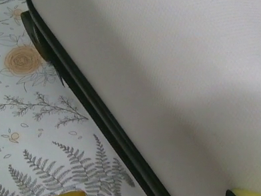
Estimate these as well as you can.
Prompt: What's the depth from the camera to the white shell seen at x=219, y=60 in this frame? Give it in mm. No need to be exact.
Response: Close to 81 mm.

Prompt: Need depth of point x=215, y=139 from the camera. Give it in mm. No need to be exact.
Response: 82 mm, roughly.

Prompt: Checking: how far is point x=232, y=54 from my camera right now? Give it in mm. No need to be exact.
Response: Depth: 80 mm.

